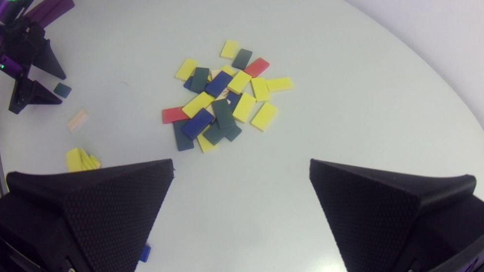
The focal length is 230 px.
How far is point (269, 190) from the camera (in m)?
0.262
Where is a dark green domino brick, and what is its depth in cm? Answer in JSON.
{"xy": [221, 106], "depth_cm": 30.0}
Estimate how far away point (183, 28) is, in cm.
40.2
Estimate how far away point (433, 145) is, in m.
0.309
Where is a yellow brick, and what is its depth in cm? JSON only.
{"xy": [264, 115], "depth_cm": 31.1}
